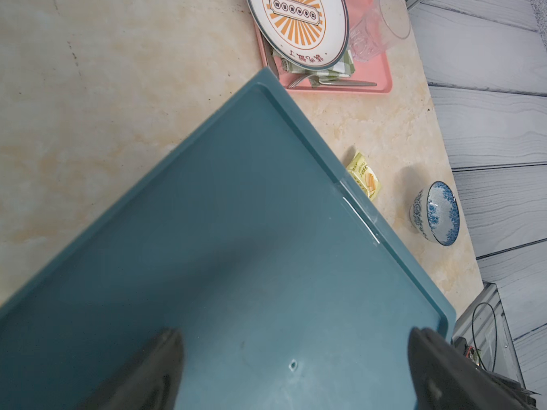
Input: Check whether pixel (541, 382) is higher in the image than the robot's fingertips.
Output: No.
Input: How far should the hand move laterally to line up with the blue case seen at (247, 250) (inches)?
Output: Roughly 0.7 inches to the left for the blue case seen at (247, 250).
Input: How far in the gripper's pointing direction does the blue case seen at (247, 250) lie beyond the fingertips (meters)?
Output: About 0.028 meters.
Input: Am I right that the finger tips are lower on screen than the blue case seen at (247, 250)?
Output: Yes.
